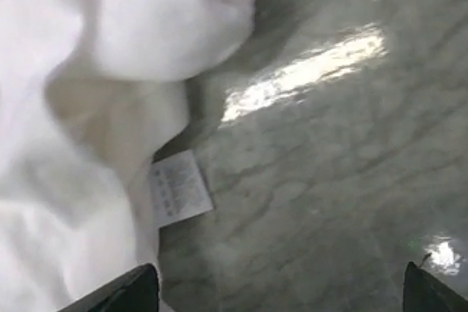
> How far ahead of the fingertips is the white cloth at pixel (x=19, y=13), measured along the gripper's pointing direction?
[A] 239 mm [B] 116 mm
B
> how much do we shift the wrist sideways to center the fingers on the white cloth at pixel (x=19, y=13)
[A] left: 103 mm [B] right: 103 mm
A
